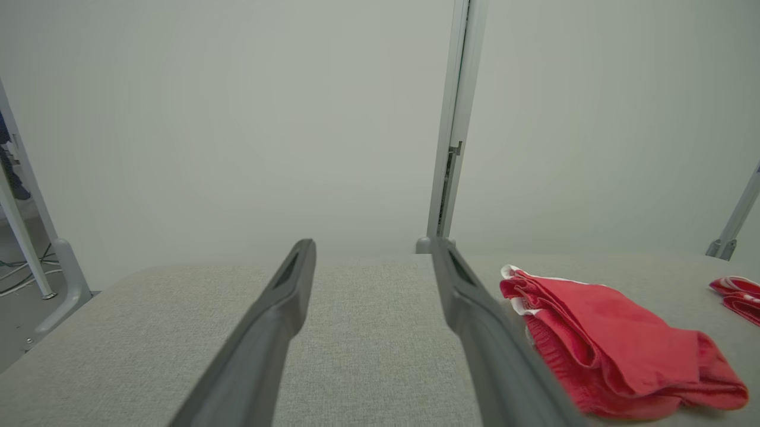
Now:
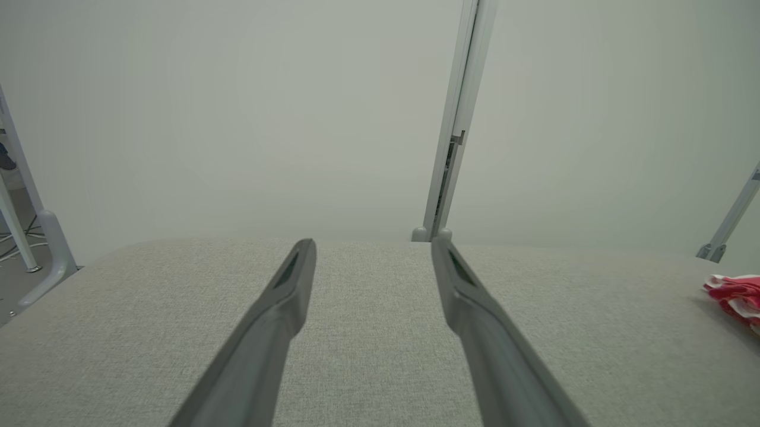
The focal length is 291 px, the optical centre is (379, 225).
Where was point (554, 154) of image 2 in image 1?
[553, 158]
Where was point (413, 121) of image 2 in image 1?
[411, 135]
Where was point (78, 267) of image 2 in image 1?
[92, 292]
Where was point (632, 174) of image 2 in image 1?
[633, 173]
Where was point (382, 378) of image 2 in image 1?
[385, 393]
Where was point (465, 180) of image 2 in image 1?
[465, 189]
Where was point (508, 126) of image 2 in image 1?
[505, 134]
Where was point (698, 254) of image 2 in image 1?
[708, 251]
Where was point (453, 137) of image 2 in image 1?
[451, 148]
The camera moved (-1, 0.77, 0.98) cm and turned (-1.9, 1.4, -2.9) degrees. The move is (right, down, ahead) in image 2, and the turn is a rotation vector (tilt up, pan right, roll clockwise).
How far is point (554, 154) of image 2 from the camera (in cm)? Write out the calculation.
Match in image 1: (553, 158)
Lens distortion: small
Without the rotation = (553, 158) rotated by (1.9, -1.4, 2.9) degrees = (548, 157)
Disparity in x = 548 - 554 = -6 px, too small to triangulate
Depth ≈ 76.7 cm
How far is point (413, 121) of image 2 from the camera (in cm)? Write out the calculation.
Match in image 1: (411, 135)
Lens distortion: small
Without the rotation = (411, 135) rotated by (1.9, -1.4, 2.9) degrees = (409, 126)
Disparity in y = 126 - 121 = 5 px, too small to triangulate
Depth ≈ 70.7 cm
